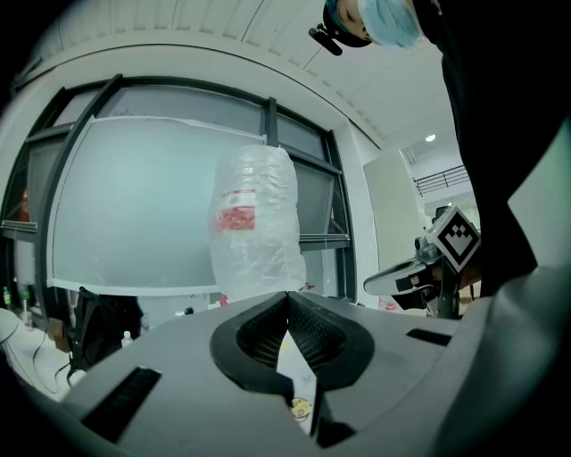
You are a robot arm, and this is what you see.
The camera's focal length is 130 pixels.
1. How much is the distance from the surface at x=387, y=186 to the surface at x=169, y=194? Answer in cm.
Straight line: 183 centimetres.
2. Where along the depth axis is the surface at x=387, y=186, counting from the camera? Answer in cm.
Estimated at 112 centimetres.
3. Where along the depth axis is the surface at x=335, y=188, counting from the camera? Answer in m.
It's 1.59 metres away.
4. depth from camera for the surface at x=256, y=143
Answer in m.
1.10 metres.
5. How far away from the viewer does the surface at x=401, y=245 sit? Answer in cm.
Roughly 100 centimetres from the viewpoint.
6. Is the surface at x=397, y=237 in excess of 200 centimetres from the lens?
no
